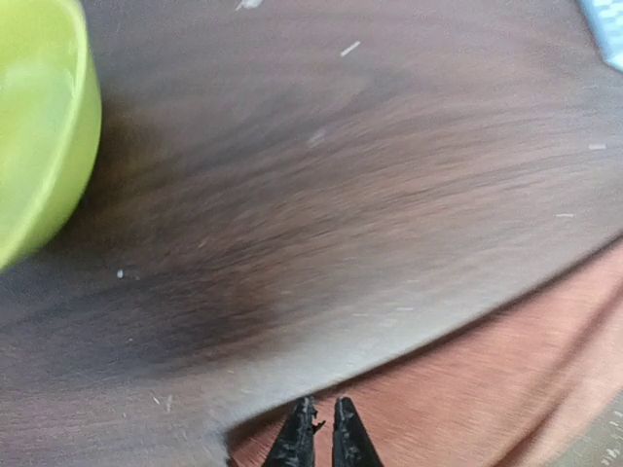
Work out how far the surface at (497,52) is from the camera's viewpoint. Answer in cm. Around 16 cm
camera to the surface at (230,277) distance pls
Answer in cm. Around 13 cm
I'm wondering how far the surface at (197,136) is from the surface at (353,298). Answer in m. Around 0.09 m
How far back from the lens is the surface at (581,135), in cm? Around 17 cm
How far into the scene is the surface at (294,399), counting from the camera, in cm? Around 13 cm
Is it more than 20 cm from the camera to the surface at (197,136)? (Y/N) N
